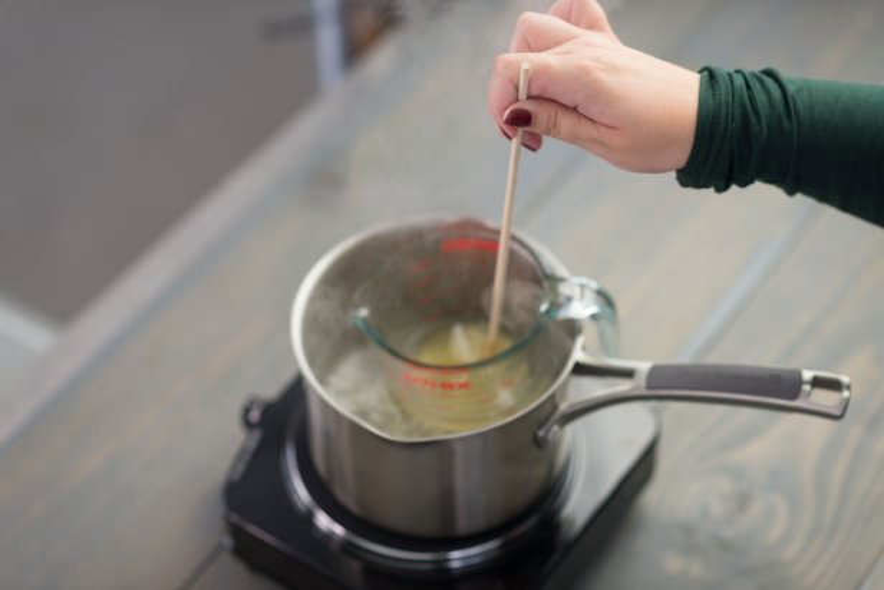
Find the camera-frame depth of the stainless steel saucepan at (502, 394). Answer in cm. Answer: 124.6
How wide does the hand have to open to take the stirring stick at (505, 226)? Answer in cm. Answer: 0.5
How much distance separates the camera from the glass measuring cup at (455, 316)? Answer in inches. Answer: 52.3
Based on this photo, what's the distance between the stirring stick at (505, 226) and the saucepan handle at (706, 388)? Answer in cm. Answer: 15.8
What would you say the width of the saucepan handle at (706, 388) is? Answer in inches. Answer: 0.9
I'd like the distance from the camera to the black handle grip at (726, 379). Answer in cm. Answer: 118.4
